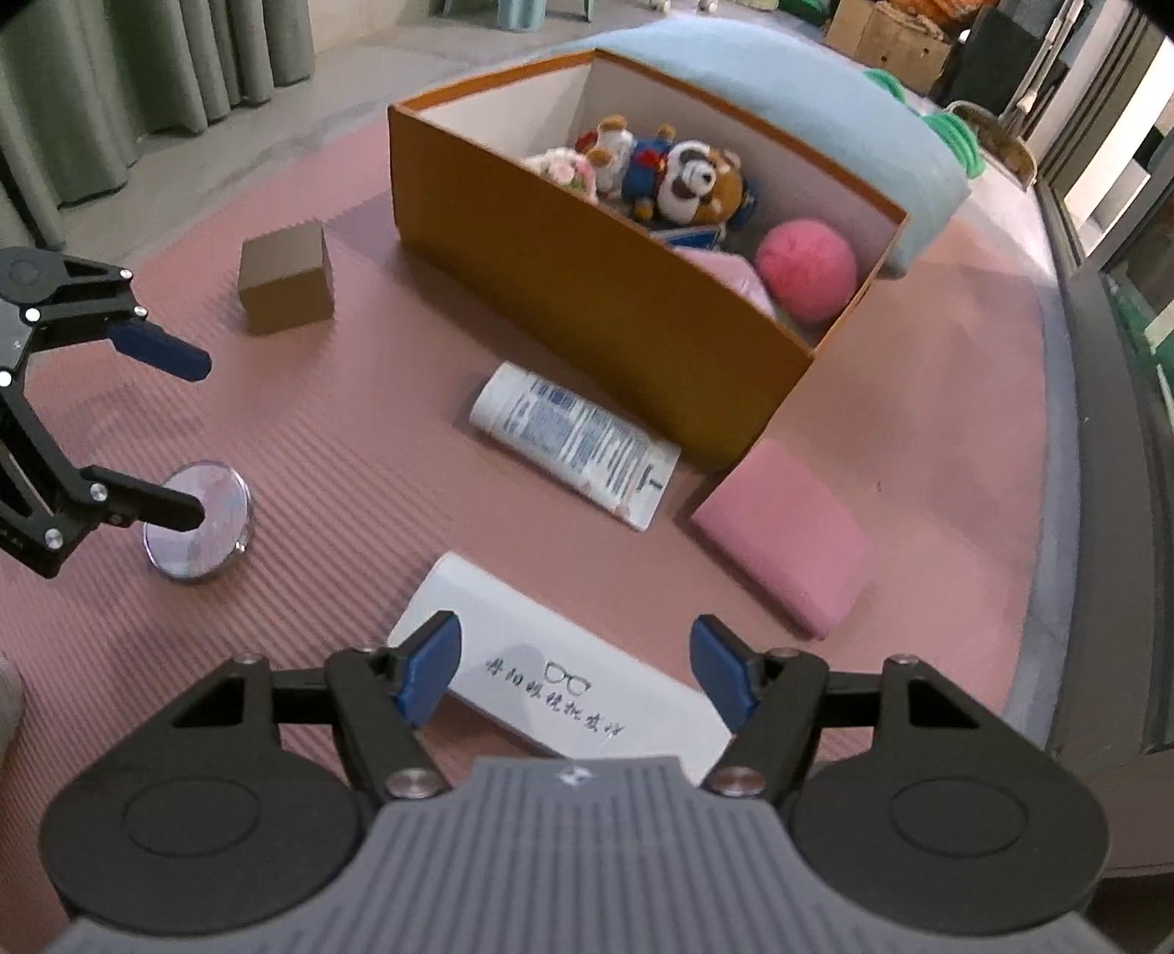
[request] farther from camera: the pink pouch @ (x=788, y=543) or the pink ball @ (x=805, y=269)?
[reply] the pink ball
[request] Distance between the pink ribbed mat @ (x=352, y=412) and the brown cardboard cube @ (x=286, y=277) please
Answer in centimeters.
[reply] 9.7 cm
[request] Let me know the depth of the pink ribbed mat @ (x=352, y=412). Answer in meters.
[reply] 0.287 m
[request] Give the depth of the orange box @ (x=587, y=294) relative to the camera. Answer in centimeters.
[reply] 27.2 cm
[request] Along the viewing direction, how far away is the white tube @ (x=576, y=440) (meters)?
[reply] 0.278 m
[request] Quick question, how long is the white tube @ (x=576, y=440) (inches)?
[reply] 4.3 in
